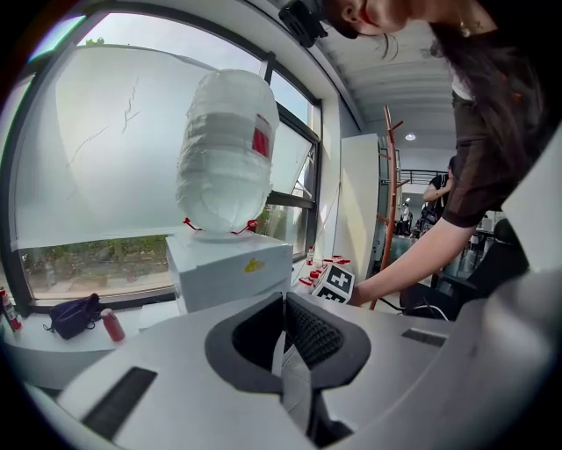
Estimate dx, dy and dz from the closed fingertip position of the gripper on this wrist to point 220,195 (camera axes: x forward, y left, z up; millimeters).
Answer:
(145, 136, 118)

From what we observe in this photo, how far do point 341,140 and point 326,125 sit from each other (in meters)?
0.32

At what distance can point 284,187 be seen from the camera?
49.97 inches

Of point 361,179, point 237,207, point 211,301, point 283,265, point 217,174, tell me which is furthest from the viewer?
point 361,179

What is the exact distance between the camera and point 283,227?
4.606ft

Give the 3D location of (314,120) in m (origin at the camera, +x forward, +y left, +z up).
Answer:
(1.469, -0.421, 1.413)

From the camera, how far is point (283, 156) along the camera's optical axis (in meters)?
1.18

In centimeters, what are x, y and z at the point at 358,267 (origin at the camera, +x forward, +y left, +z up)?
(129.9, -82.1, -44.5)

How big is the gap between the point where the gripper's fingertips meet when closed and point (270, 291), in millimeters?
255

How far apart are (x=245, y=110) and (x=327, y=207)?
1.39m

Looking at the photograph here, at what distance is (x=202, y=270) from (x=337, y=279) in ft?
0.82

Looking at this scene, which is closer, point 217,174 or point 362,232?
point 217,174

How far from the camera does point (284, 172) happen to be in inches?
48.07

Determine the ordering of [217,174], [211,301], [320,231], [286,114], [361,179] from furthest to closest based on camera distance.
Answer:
[320,231] → [361,179] → [286,114] → [217,174] → [211,301]

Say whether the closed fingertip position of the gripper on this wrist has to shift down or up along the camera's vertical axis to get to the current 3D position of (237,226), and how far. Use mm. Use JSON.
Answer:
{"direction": "up", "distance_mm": 54}

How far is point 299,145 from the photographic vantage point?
131.9 centimetres

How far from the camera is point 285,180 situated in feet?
4.12

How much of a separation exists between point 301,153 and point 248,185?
4.342 ft

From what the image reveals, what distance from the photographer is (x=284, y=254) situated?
355mm

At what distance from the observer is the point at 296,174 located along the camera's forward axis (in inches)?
53.51

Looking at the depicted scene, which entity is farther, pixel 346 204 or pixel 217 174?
pixel 346 204

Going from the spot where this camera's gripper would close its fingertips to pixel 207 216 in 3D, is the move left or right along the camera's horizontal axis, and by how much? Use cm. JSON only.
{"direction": "left", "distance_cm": 16.8}

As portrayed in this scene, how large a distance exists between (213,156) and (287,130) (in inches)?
49.28

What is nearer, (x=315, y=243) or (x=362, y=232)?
(x=362, y=232)

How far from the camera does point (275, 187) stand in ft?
3.85

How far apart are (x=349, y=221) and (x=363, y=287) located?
3.980 ft

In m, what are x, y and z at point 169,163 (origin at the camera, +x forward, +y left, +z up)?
(0.578, 0.645, 0.364)
